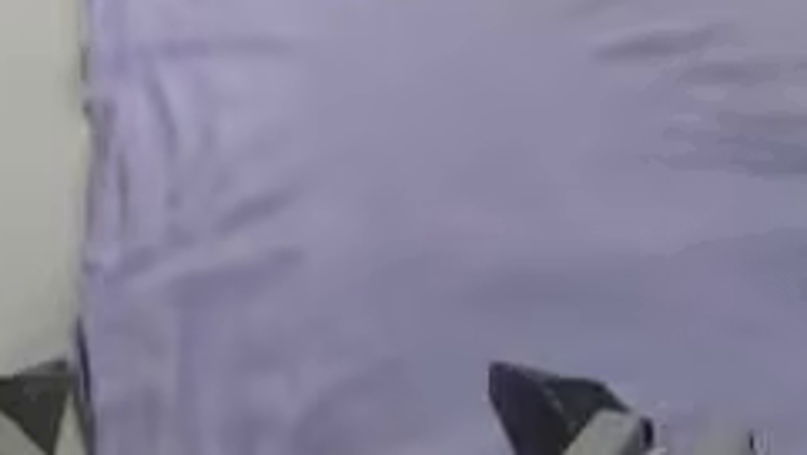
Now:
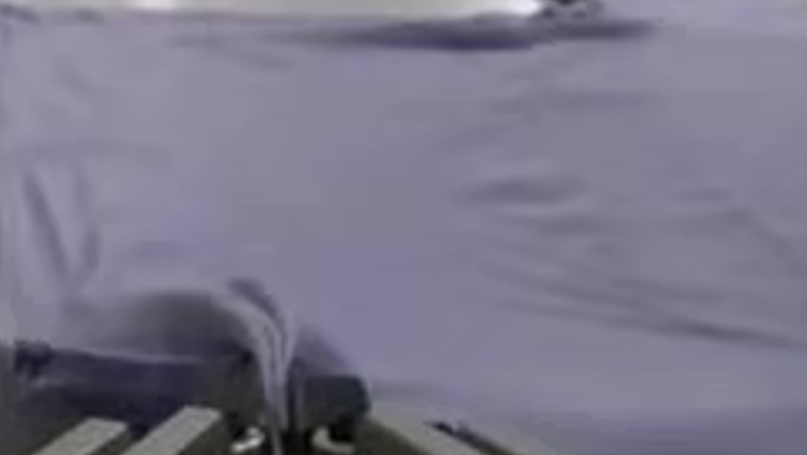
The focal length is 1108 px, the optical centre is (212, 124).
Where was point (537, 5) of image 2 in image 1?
out of view
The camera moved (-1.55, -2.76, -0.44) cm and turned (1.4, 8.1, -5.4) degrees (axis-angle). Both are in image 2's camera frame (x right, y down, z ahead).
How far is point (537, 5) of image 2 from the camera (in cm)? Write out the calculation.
Same point in image 1: out of view, so can't triangulate
Depth by eye: about 64.8 cm
